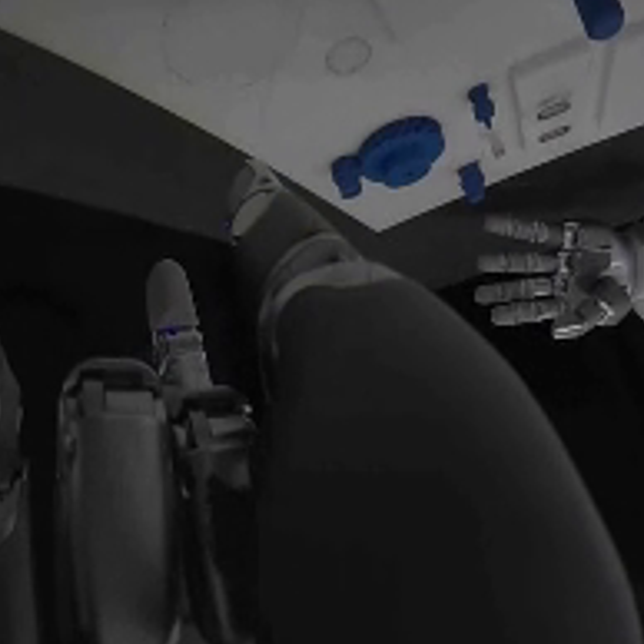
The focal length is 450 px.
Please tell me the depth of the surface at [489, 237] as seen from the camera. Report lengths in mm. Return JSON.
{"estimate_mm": 594}
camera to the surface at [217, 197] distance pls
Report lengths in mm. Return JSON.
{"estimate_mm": 323}
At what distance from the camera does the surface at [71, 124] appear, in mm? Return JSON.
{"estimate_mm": 203}
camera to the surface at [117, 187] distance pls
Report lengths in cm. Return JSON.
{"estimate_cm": 27.1}
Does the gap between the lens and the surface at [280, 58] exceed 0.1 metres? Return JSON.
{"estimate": true}
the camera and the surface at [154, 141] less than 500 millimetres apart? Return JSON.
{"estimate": true}
